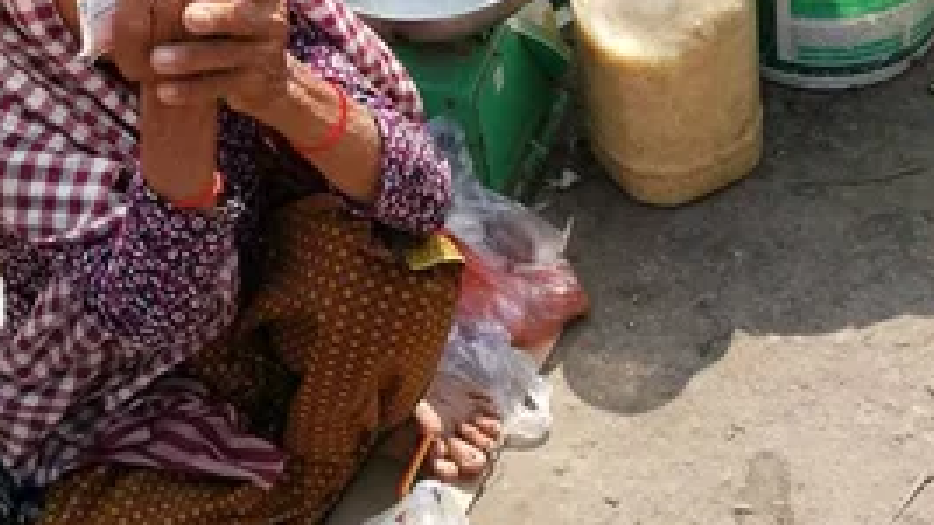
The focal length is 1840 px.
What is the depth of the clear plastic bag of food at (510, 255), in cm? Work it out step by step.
Opposite edges: (434, 124), (544, 355)
Physical size ≈ 40.5 cm
Apparent size = √((544 - 434)² + (355 - 124)²) = 256 px
Distance = focal length · physical size / apparent size = 1840 · 40.5 / 256 = 291.1 cm
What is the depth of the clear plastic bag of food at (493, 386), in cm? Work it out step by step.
Opposite edges: (439, 362), (552, 411)
Physical size ≈ 18.4 cm
Apparent size = √((552 - 439)² + (411 - 362)²) = 123 px
Distance = focal length · physical size / apparent size = 1840 · 18.4 / 123 = 275.3 cm
